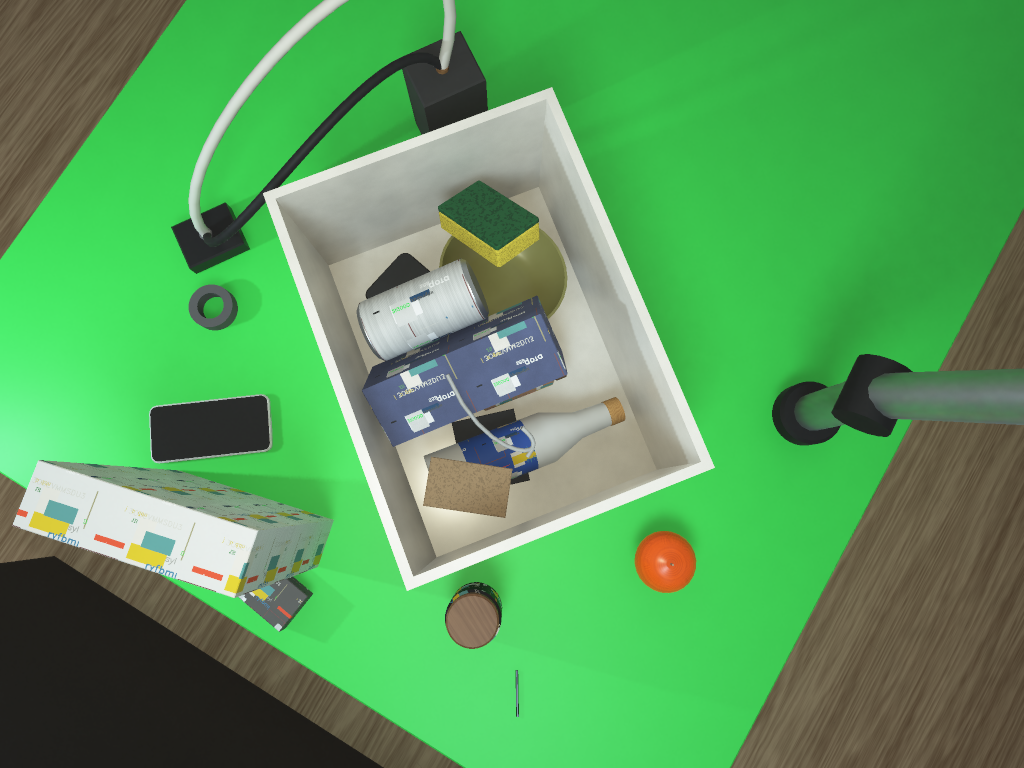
**Question:** Quick check: how far is the box @ (173, 524) from the can @ (422, 310)?
a) 296mm
b) 38mm
c) 75mm
d) 149mm
**Answer:** a

**Question:** What's the distance between the point at (153, 580) and the point at (948, 157)?
a) 961mm
b) 609mm
c) 1515mm
d) 386mm
**Answer:** c

**Question:** What's the as-the-crow-flies distance from the point at (46, 113) to the point at (559, 324)?
a) 1946mm
b) 2797mm
c) 1355mm
**Answer:** c

**Question:** I need to know which is nearer the camera, the box @ (173, 524) or the point at (578, 423).
a) the box @ (173, 524)
b) the point at (578, 423)
**Answer:** a

**Question:** What's the range from the camera to the can @ (422, 310)?
a) 3330mm
b) 6982mm
c) 757mm
d) 1588mm
**Answer:** c

**Question:** Please compute the straight-line distance between the point at (507, 370) and the point at (407, 375).
a) 193mm
b) 722mm
c) 99mm
d) 373mm
**Answer:** c

